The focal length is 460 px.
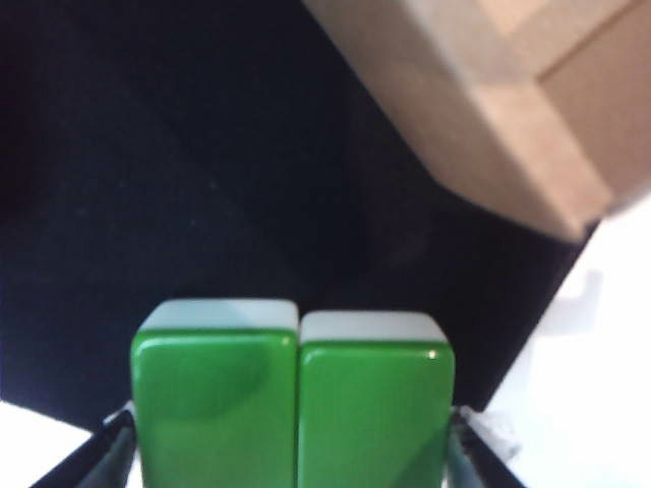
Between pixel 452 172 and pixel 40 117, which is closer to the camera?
pixel 452 172

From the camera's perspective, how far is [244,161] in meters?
0.105

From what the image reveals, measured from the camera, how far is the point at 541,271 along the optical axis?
11.7 centimetres

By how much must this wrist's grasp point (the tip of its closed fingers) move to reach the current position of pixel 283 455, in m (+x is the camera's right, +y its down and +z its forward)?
(-0.002, 0.007, 0.004)

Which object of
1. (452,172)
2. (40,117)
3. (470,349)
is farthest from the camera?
(470,349)

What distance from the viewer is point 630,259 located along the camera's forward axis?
118mm

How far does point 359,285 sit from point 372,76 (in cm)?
5.0

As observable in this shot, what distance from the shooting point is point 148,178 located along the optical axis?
10.4cm

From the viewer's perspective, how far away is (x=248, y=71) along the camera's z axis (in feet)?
0.328

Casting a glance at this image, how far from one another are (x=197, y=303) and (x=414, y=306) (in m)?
0.053

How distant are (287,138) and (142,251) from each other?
43 mm

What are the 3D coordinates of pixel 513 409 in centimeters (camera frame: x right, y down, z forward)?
(4.9, 4.5, 12.7)

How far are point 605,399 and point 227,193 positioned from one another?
0.116m

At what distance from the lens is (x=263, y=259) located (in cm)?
11.1

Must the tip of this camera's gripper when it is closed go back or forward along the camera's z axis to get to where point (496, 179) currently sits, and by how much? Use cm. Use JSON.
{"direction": "back", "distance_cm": 3.7}

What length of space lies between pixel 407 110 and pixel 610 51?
5.0 centimetres

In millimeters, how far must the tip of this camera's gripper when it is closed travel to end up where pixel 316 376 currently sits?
12

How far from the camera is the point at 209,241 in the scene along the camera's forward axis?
109mm

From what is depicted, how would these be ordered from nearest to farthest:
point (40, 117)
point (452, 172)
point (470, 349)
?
point (452, 172) < point (40, 117) < point (470, 349)

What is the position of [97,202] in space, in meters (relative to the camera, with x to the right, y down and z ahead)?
(-0.053, -0.010, 0.105)

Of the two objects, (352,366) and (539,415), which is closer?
(352,366)

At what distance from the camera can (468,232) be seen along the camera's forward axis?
113mm

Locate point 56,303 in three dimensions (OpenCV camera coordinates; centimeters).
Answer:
(-6.6, 1.4, 11.0)

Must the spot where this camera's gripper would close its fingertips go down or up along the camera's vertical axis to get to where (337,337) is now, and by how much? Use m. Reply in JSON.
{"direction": "up", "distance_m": 0.018}

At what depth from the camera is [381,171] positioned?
0.352ft

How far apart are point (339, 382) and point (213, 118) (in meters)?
0.063
